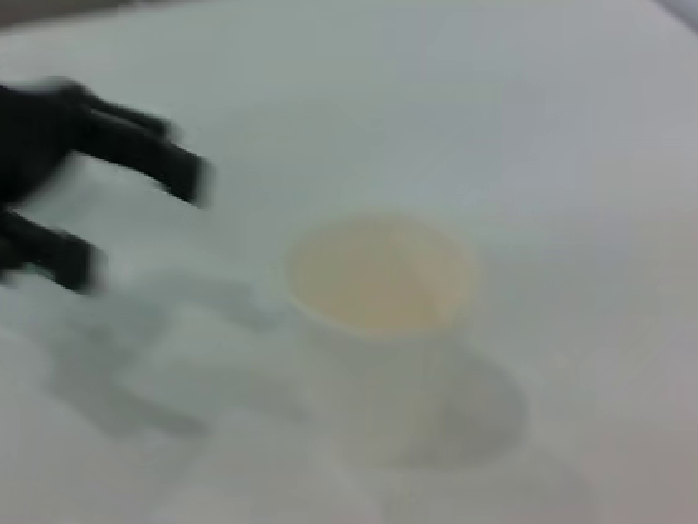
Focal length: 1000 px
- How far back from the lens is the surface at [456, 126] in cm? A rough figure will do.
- 61 centimetres
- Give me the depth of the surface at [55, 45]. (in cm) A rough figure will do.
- 69 centimetres
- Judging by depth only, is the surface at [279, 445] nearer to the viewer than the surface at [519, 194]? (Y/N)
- Y
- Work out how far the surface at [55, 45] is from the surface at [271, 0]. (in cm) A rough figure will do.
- 16 centimetres
